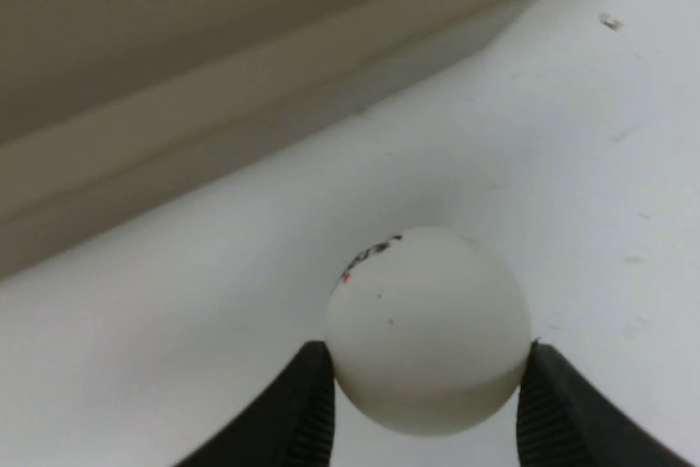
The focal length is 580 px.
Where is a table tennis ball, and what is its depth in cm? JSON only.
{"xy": [428, 318], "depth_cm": 12.4}
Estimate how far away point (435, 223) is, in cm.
22.1
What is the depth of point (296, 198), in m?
0.210
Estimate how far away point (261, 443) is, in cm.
8.0
